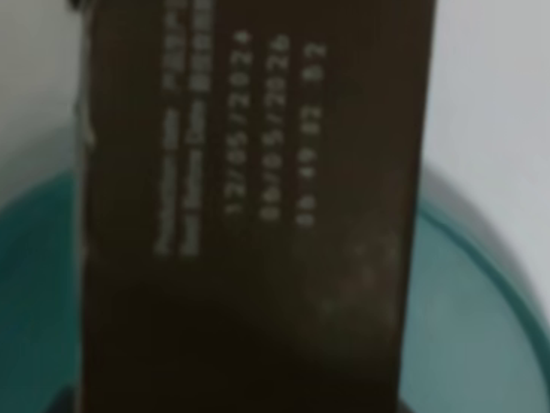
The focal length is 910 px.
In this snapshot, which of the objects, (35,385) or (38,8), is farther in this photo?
(35,385)

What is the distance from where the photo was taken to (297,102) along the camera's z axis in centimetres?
8.6

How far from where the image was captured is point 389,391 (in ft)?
0.30

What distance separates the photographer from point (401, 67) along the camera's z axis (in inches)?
3.41

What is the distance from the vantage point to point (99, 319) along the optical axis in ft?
0.28

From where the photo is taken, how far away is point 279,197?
8.7 cm

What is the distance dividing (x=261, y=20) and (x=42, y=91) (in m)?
0.20

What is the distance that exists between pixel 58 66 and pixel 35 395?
0.374 feet

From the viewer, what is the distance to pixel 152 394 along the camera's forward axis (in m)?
0.09

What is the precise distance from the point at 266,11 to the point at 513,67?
7.76 inches

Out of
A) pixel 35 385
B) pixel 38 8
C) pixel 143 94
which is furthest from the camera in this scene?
pixel 35 385

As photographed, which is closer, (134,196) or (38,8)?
(134,196)

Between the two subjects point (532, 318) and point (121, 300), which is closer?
point (121, 300)

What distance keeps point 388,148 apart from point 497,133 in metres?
0.20

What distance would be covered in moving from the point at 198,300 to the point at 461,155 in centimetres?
20.1

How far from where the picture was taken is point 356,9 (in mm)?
86

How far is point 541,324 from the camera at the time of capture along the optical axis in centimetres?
27.7

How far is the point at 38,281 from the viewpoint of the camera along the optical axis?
0.29m

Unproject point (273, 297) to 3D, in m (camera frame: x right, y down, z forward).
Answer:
(0.000, 0.009, 0.088)

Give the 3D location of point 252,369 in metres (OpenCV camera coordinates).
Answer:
(-0.002, 0.016, 0.089)

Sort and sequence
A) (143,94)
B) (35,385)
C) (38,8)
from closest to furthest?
(143,94) < (38,8) < (35,385)

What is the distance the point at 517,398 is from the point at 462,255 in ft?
0.56

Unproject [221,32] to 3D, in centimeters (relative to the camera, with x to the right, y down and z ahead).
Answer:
(-0.5, -1.6, 8.4)
